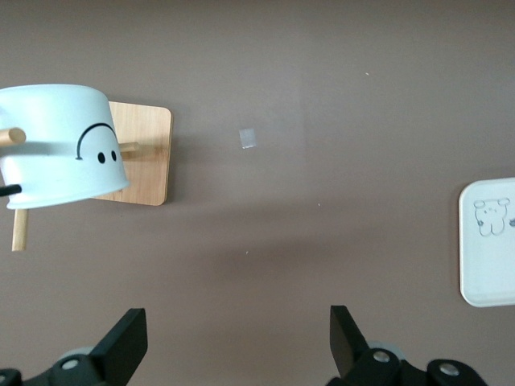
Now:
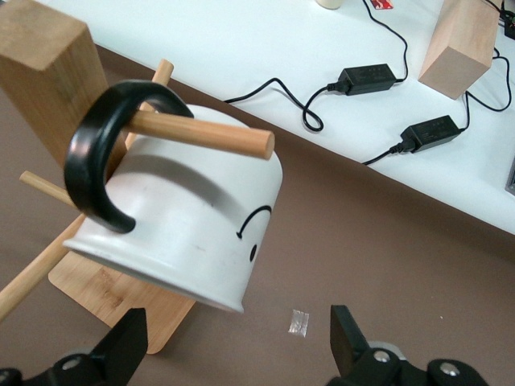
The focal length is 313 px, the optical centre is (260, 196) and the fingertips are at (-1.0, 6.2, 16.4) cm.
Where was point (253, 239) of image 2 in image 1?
[94, 151]
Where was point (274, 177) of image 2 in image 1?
[80, 107]
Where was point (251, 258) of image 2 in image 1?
[102, 161]
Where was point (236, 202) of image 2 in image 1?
[61, 143]
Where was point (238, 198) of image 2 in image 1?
[61, 140]
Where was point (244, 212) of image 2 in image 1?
[72, 144]
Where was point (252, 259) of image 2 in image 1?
[103, 161]
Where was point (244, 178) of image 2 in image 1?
[56, 126]
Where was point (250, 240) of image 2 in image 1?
[92, 154]
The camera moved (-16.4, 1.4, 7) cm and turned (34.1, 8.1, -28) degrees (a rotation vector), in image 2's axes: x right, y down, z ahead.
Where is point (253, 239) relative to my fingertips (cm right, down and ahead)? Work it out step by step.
Same point in image 1: (94, 151)
Lens distortion: small
With the camera's turn undone = (94, 151) rotated by (-34.1, -8.1, 28) degrees = (28, 246)
Disparity in x = 28 - 253 = -225 px
Pixels from centre = 28 - 260 = -232 px
Depth = (focal length · move right - pixels from centre · move ahead) / disparity = (313 · (-16.4) - (-232) · 7) / (-225) = (-5133.2 - (-1624)) / (-225) = -3509.2 / (-225) = 15.6 cm
Right of the camera = (x - centre x) · depth / focal length = (253 - 260) · 15.6 / 313 = -0.3 cm
Down from the camera = (y - centre y) · depth / focal length = (239 - 196) · 15.6 / 313 = 2.1 cm
Offset = (right, down, depth) - fingertips = (-0.3, 2.1, 15.6) - (-1.0, 6.2, 16.4) = (0.7, -4.1, -0.8) cm
If I closed now, would that point be between the fingertips? no
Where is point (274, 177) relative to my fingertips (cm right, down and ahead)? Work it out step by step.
Same point in image 1: (80, 107)
Lens distortion: small
With the camera's turn undone = (80, 107) rotated by (-34.1, -8.1, 28) degrees = (53, 203)
Disparity in x = 53 - 274 = -221 px
Pixels from centre = 53 - 260 = -207 px
Depth = (focal length · move right - pixels from centre · move ahead) / disparity = (313 · (-16.4) - (-207) · 7) / (-221) = (-5133.2 - (-1449)) / (-221) = -3684.2 / (-221) = 16.7 cm
Right of the camera = (x - centre x) · depth / focal length = (274 - 260) · 16.7 / 313 = 0.7 cm
Down from the camera = (y - centre y) · depth / focal length = (177 - 196) · 16.7 / 313 = -1.0 cm
Offset = (right, down, depth) - fingertips = (0.7, -1.0, 16.7) - (-1.0, 6.2, 16.4) = (1.7, -7.2, 0.3) cm
If I closed now, would that point be between the fingertips? no
